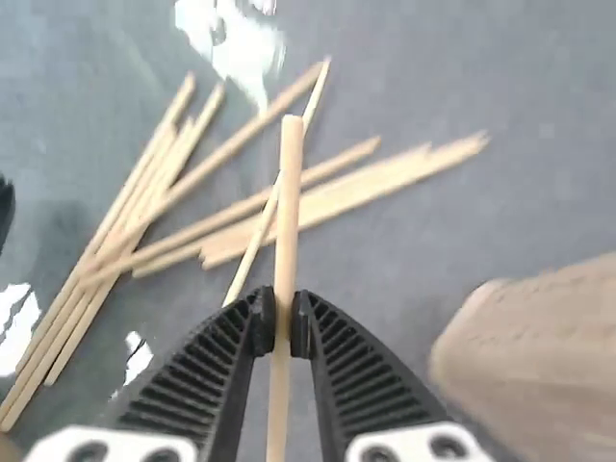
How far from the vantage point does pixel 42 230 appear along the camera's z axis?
0.823ft

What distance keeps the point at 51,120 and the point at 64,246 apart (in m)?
0.079

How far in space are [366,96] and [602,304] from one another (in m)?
0.191

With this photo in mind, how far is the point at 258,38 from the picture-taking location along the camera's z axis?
287mm

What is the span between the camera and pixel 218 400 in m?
0.086

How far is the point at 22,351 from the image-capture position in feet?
0.769

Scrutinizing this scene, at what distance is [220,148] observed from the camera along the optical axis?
0.875 ft

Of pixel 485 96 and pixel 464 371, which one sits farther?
pixel 485 96

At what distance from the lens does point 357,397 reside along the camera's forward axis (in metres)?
0.090

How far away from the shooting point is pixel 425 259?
0.875 ft

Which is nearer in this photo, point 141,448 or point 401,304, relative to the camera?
point 141,448

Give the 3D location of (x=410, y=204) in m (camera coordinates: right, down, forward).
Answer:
(0.059, -0.017, 0.274)

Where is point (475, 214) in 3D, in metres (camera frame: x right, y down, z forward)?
(0.100, -0.011, 0.276)

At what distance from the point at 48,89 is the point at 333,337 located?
0.260 metres

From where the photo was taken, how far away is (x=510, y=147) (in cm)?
28.7

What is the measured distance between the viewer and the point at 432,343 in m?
0.256

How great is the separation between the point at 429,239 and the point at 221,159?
0.451 ft

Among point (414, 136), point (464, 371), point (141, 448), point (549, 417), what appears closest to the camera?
point (141, 448)

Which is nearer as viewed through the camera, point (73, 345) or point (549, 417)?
point (549, 417)

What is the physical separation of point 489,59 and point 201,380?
0.964 ft

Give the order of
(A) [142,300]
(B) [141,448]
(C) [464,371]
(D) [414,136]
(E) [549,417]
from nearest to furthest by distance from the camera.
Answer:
(B) [141,448], (E) [549,417], (C) [464,371], (A) [142,300], (D) [414,136]

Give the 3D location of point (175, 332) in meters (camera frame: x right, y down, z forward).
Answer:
(-0.080, 0.057, 0.244)

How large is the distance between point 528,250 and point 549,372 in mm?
136
